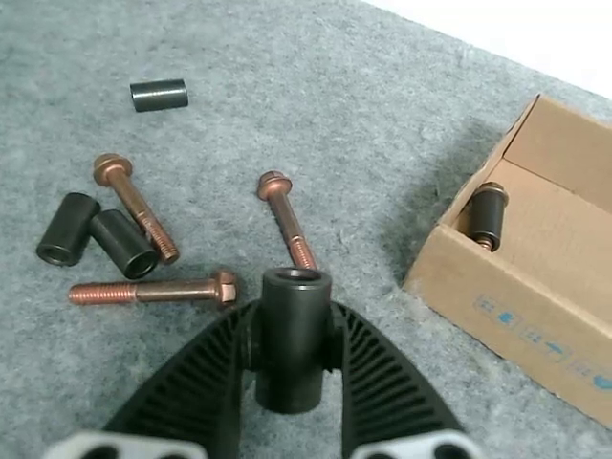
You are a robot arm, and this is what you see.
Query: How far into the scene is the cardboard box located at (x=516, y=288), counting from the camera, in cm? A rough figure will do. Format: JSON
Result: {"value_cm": 17}
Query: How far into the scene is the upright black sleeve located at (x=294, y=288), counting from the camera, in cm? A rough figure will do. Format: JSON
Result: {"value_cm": 12}
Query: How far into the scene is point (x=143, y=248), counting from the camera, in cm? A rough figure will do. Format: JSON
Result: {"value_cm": 20}
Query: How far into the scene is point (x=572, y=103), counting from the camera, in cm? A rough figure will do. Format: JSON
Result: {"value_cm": 37}
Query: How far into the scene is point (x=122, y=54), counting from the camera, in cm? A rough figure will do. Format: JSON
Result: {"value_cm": 32}
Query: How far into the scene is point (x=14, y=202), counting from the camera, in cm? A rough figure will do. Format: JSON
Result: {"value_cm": 22}
